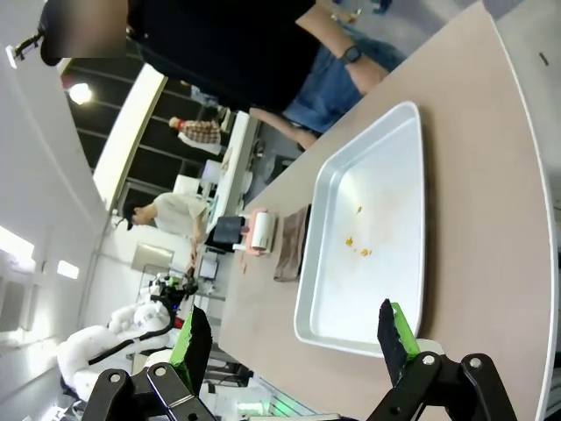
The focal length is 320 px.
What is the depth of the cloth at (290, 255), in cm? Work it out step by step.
True span ≈ 16.5 cm
Endpoints: (286, 280), (298, 210)
Span in pixels = √((298 − 286)² + (280 − 210)²) = 71 px
Depth = focal length × true span / span in pixels = 320 × 16.5 / 71 = 74.4 cm
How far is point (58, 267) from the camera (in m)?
3.421
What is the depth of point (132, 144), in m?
5.281
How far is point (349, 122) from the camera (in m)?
0.645
